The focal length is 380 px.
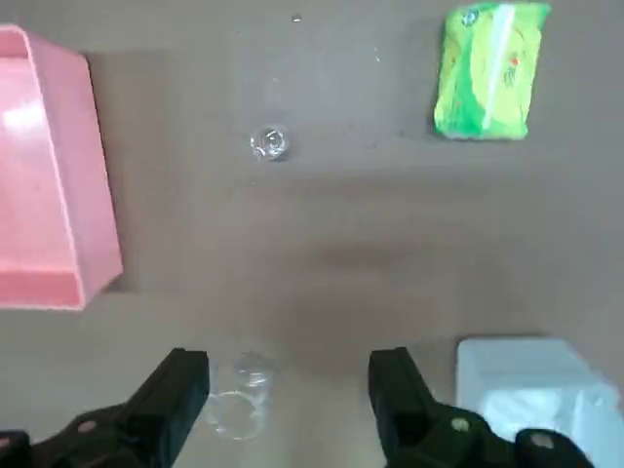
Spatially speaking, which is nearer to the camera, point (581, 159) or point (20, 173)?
point (581, 159)

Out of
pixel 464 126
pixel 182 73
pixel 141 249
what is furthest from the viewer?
pixel 141 249

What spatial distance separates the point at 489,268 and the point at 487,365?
0.412 feet

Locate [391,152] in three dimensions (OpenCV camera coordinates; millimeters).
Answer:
(97, -108, 477)

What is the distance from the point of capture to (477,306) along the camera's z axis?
20.60 inches

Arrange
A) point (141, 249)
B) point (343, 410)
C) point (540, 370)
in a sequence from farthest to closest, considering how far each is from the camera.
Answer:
point (343, 410) > point (141, 249) > point (540, 370)

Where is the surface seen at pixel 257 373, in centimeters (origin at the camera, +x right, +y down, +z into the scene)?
(-9.0, 21.3, 59.0)

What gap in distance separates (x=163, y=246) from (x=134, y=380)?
0.250 m

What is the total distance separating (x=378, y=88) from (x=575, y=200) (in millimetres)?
285

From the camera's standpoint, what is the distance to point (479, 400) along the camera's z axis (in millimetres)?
443

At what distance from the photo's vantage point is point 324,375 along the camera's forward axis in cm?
58.0

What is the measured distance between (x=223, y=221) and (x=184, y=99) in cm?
16.6

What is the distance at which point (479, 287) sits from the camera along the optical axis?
51.5 centimetres

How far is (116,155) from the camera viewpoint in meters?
0.515

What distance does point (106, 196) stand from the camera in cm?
52.0

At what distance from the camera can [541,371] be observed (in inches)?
17.43

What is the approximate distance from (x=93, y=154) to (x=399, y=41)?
16.13 inches

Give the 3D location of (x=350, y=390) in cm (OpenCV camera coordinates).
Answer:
(5.5, 23.6, 58.3)

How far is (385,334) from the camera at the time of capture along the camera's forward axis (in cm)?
55.0

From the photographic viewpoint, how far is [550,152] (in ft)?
1.500

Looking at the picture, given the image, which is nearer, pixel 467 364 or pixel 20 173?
pixel 467 364

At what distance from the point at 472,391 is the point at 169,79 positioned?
1.812 ft

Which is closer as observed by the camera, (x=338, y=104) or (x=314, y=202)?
(x=338, y=104)
